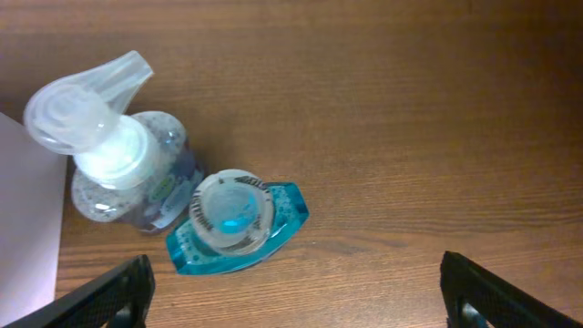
Question: What distance is the bottle at column 138, row 176 from the robot's fingertips?
Answer: Distance is 11.6 cm.

